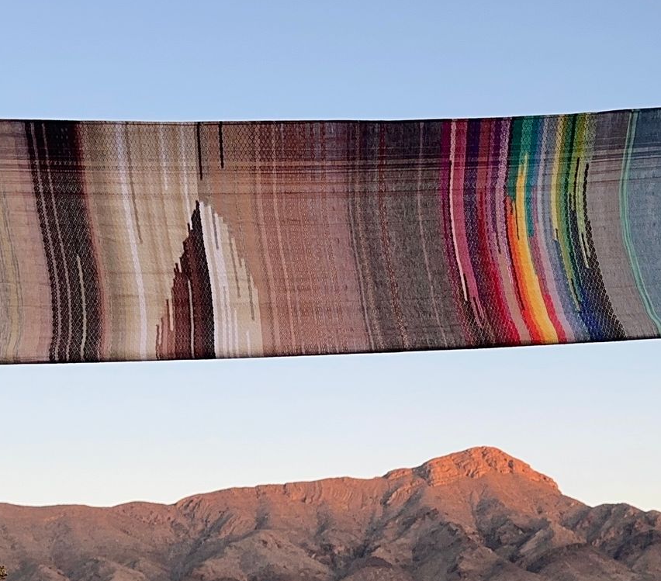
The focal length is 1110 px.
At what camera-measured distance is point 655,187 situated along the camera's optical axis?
1942 mm

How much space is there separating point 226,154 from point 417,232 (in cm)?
34

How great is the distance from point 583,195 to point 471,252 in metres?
0.22

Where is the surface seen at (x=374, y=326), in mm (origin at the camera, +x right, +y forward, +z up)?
(67, 1779, -57)

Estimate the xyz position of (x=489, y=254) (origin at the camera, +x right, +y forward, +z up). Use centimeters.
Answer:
(25, 185, 6)

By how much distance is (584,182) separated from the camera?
1.92m

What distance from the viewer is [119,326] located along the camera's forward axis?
1657 millimetres

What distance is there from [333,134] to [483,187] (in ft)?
0.88

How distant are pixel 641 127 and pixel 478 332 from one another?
449 millimetres

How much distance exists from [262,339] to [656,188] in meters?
0.72

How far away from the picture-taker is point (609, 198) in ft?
6.29

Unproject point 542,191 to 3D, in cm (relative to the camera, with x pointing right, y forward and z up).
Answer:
(34, 190, 16)

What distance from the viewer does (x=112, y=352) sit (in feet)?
5.38

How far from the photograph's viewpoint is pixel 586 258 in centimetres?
188

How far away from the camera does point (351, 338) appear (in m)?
1.76

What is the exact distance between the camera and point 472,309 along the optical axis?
5.94 ft

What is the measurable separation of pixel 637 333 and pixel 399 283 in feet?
1.27

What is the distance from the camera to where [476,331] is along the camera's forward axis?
1807 mm
